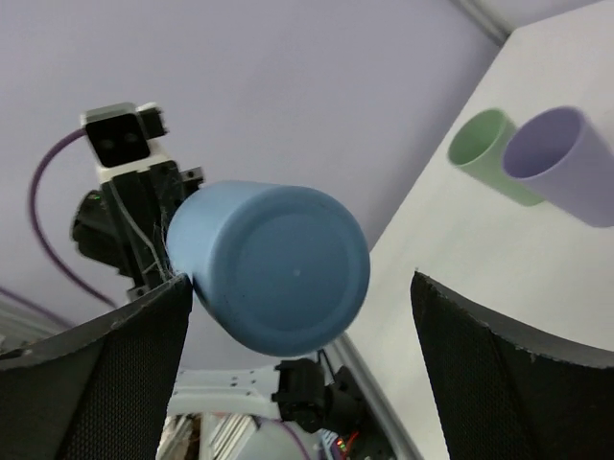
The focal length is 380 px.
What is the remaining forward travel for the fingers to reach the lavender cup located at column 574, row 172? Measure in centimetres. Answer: ~18.7 centimetres
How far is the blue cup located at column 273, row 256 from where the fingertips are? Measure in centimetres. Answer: ~2.7 centimetres
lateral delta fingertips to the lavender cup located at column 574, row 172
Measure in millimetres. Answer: 257 millimetres to the right
